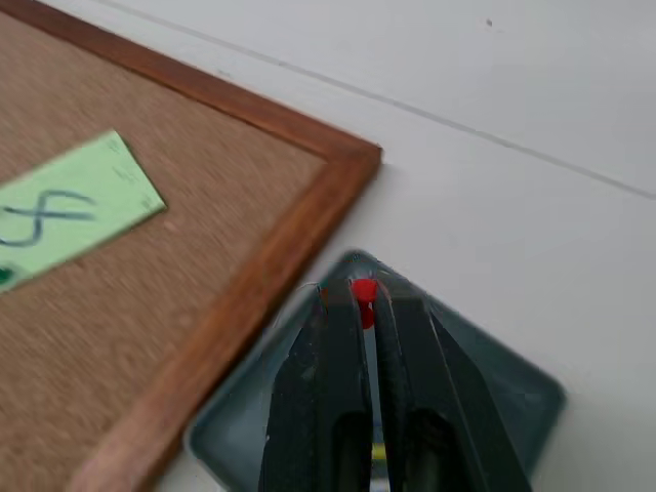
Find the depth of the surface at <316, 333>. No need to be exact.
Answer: 8 cm
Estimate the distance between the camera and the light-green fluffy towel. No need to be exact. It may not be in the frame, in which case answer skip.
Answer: skip
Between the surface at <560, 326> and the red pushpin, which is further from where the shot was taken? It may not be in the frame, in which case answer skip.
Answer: the surface at <560, 326>
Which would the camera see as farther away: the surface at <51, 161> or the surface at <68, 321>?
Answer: the surface at <51, 161>
